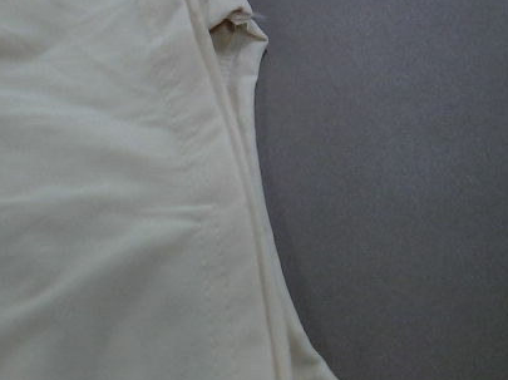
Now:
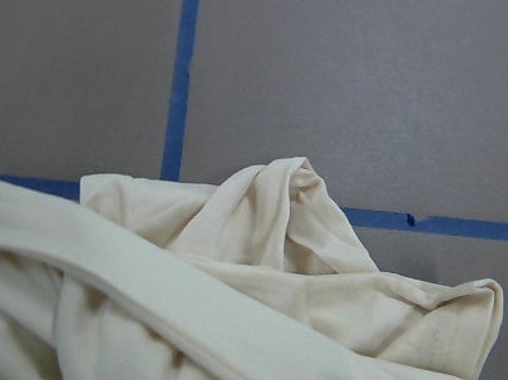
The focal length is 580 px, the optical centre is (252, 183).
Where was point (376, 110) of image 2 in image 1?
out of view
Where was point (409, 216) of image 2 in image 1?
out of view
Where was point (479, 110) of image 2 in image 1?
out of view
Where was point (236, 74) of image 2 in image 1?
out of view
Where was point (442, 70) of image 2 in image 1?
out of view
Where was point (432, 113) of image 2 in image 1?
out of view
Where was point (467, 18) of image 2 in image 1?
out of view
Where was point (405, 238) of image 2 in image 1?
out of view
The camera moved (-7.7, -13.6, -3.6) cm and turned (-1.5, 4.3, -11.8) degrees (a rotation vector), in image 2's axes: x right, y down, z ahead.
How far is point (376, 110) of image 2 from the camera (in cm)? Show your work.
In image 1: out of view, so can't triangulate
Depth: about 33.4 cm
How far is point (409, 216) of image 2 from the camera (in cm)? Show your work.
In image 1: out of view, so can't triangulate
Depth: about 30.6 cm
